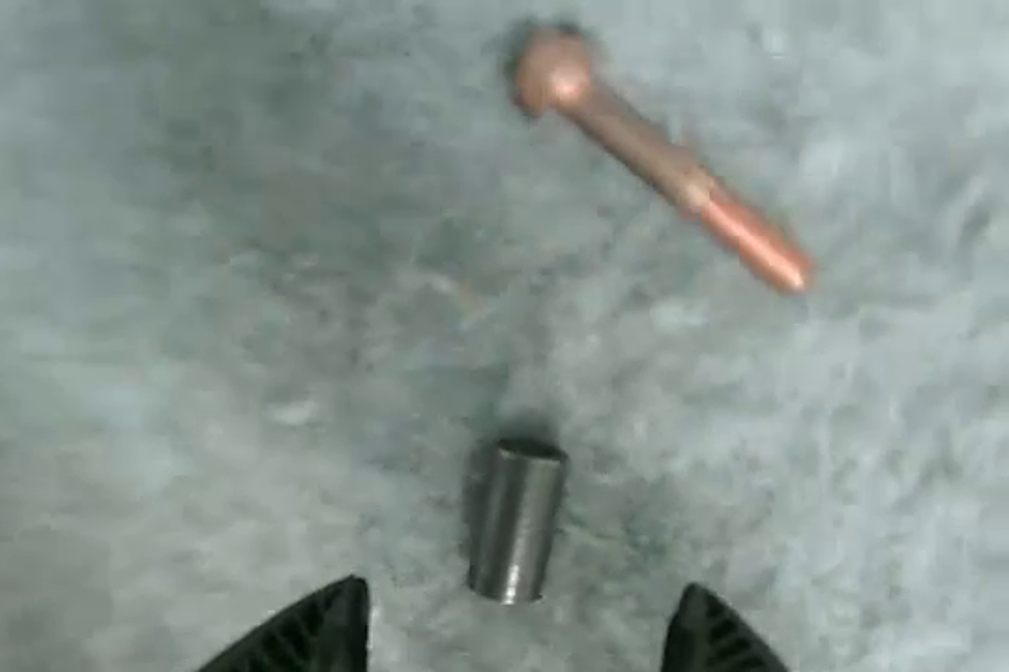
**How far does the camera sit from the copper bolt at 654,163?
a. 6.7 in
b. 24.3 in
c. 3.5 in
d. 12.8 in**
a

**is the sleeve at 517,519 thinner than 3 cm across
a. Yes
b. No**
a

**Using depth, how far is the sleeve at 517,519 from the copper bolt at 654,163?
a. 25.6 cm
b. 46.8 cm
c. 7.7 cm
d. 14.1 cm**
c

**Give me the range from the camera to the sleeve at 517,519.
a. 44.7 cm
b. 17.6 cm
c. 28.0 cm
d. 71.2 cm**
b

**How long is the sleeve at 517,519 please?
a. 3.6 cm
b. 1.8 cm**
a

